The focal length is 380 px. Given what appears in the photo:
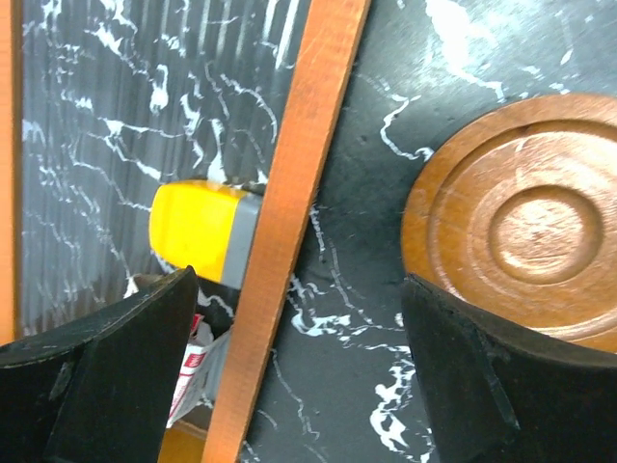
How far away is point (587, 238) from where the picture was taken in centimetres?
14.6

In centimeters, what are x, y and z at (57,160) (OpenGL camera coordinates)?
(-14.2, 4.3, -21.8)

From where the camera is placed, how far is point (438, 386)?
108 millimetres

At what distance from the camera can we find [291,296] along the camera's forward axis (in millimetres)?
199

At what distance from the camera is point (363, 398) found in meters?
0.203

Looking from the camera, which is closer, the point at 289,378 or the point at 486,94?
the point at 486,94

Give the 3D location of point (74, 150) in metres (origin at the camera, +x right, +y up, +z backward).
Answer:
(-0.129, 0.047, -0.213)

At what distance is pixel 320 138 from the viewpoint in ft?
0.486

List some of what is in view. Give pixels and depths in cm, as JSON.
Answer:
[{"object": "rimmed wooden coaster", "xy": [526, 227], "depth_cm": 15.3}]

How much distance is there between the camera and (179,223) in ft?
0.573

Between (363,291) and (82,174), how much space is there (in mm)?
171

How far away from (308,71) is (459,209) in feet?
0.266

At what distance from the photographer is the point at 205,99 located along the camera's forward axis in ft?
0.601

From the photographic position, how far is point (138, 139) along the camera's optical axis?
20.0 cm

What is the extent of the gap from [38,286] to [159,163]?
0.134 m

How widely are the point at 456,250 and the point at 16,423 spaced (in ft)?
0.493

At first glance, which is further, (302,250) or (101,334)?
(302,250)

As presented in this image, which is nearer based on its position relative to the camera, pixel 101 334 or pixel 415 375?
pixel 101 334
